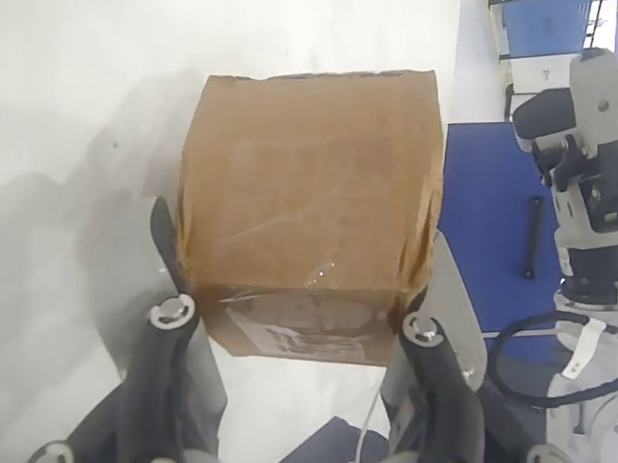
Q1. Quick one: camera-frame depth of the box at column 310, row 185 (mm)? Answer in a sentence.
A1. From the viewpoint of this photo, the box at column 310, row 185 is 110 millimetres away.

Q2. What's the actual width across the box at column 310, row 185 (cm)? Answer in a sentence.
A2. The box at column 310, row 185 is roughly 7.3 centimetres across.

